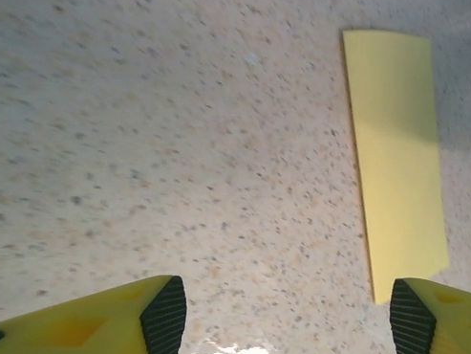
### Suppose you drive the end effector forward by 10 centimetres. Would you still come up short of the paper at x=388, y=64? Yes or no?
Yes

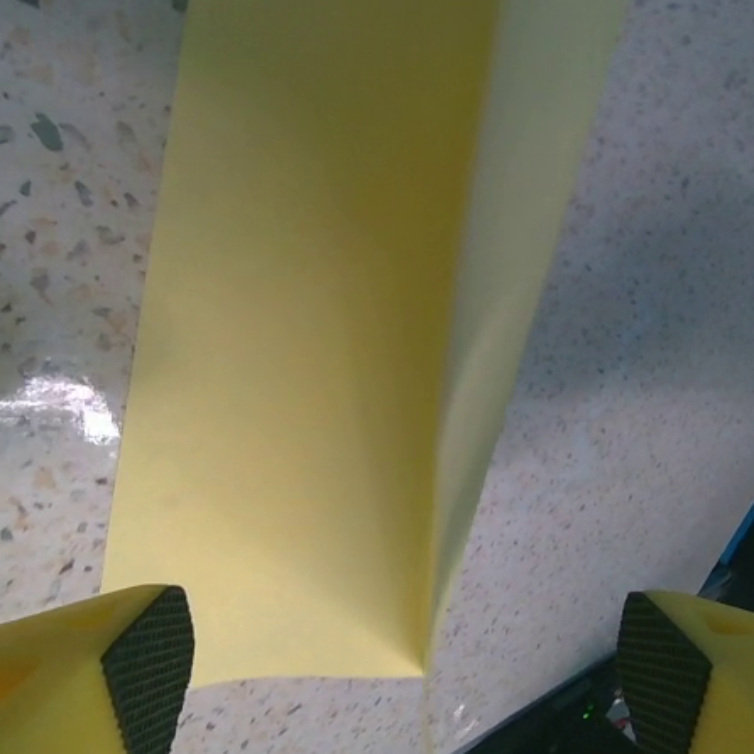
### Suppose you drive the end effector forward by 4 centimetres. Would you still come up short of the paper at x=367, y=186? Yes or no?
Yes

